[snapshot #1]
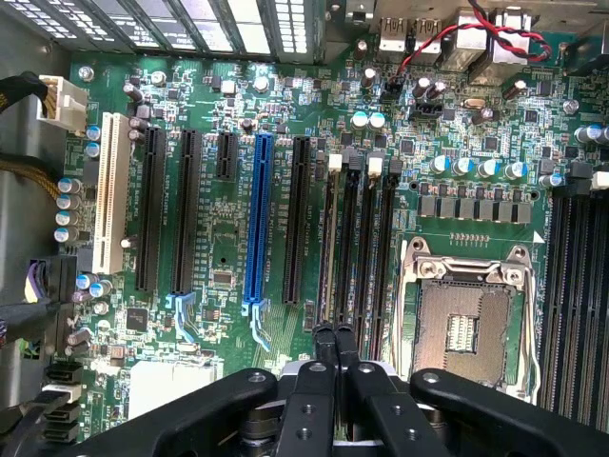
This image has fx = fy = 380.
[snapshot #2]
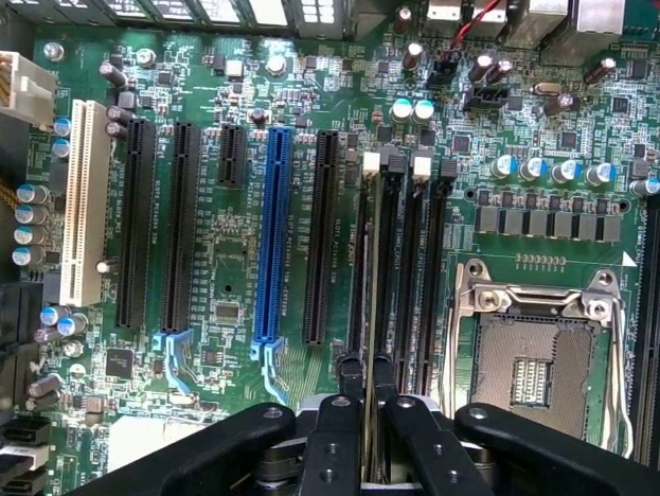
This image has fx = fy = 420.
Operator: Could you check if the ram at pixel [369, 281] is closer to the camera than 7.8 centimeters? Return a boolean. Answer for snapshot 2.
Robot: false
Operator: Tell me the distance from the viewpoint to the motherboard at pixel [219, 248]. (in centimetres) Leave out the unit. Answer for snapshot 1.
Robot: 21.0
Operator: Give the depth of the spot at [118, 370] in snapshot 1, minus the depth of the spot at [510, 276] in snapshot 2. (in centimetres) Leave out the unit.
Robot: 3.3
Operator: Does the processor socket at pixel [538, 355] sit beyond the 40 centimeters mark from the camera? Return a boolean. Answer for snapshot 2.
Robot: false
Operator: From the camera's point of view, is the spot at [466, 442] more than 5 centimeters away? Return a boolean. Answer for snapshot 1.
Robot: true
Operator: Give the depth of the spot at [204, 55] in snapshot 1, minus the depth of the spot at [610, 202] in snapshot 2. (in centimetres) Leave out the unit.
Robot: 2.9
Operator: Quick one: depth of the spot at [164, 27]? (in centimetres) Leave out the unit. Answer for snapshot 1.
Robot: 18.1
